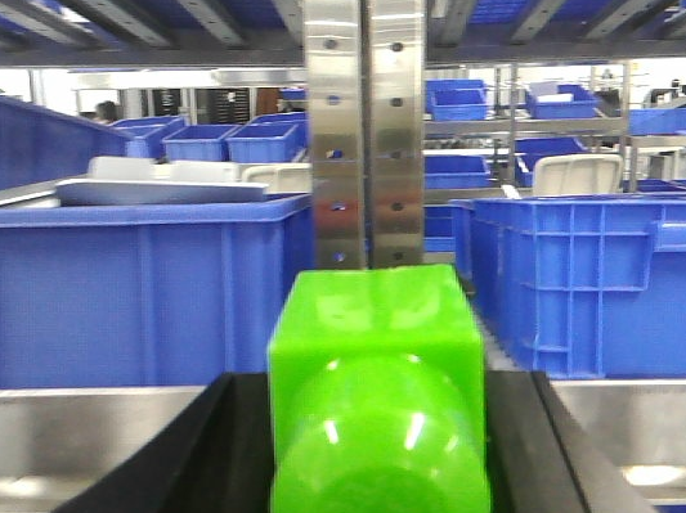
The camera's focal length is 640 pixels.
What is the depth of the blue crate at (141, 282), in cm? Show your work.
Physical size ≈ 14.4 cm
Edge pixels: (138, 207), (146, 384)
Size in the image = sqrt((146 - 138)^2 + (384 - 207)^2) = 177 px
Depth = focal length * physical size / size in the image = 640 * 14.4 / 177 = 52.1 cm
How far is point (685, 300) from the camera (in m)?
0.539
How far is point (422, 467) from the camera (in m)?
0.078
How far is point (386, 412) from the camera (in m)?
0.080
